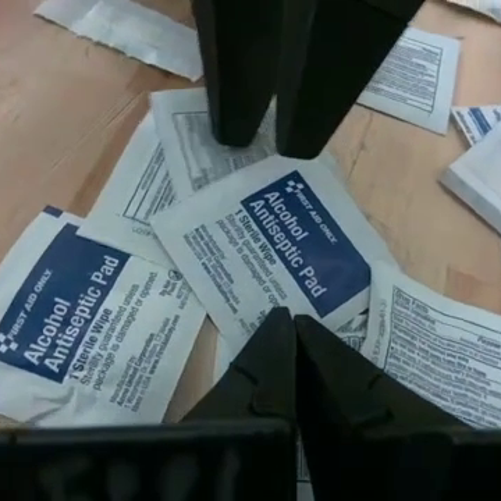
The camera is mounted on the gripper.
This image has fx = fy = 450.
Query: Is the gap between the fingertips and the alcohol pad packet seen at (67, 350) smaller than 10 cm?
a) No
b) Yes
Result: b) Yes
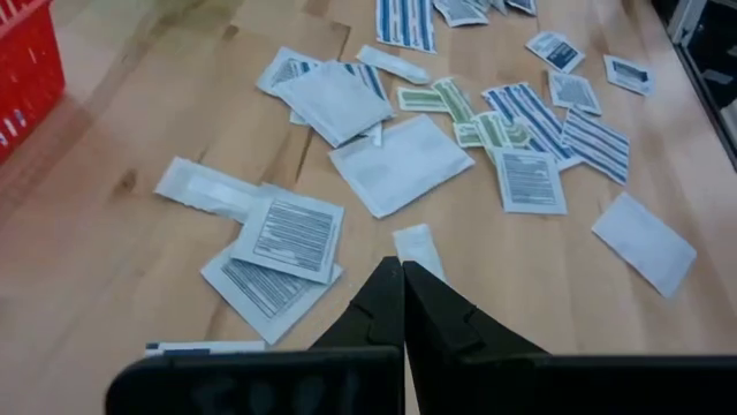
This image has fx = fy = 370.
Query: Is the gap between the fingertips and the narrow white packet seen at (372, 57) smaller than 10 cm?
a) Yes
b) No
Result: b) No
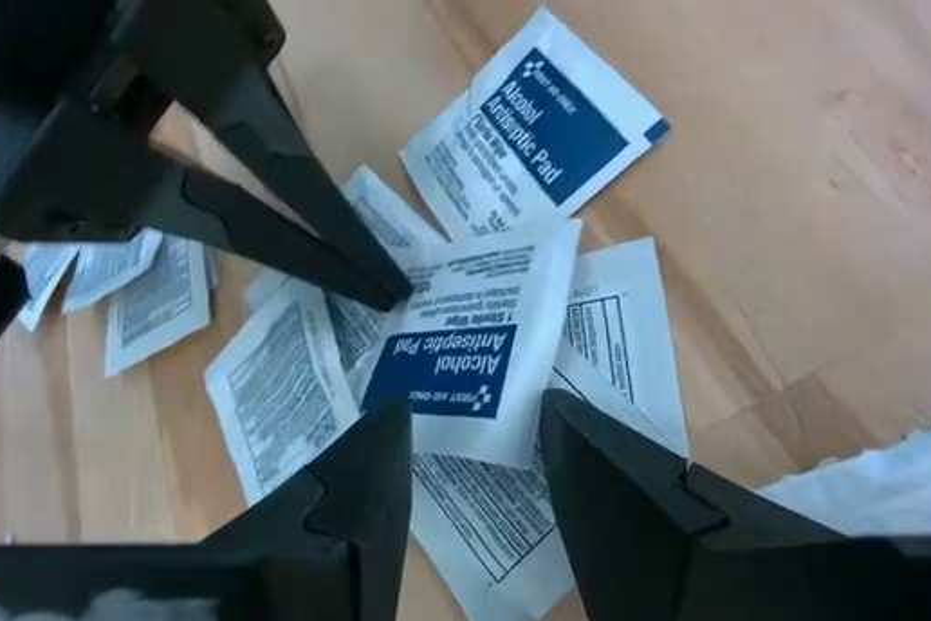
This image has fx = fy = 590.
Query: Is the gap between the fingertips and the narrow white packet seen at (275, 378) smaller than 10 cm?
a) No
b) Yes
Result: b) Yes
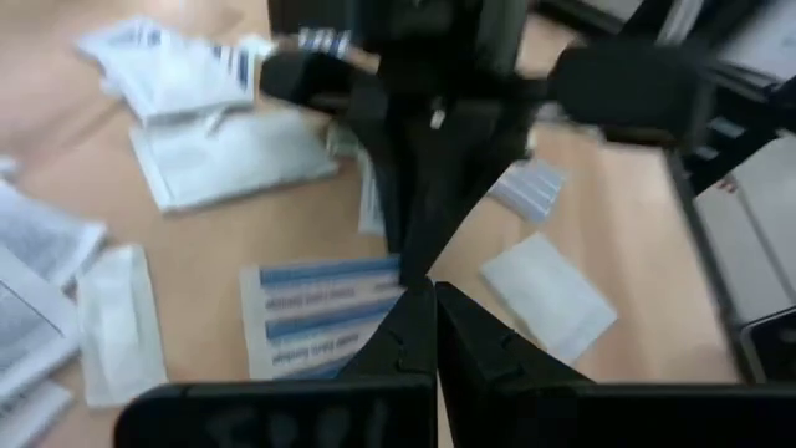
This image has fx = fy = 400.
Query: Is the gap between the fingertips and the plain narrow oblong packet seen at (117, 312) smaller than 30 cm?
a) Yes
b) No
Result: a) Yes
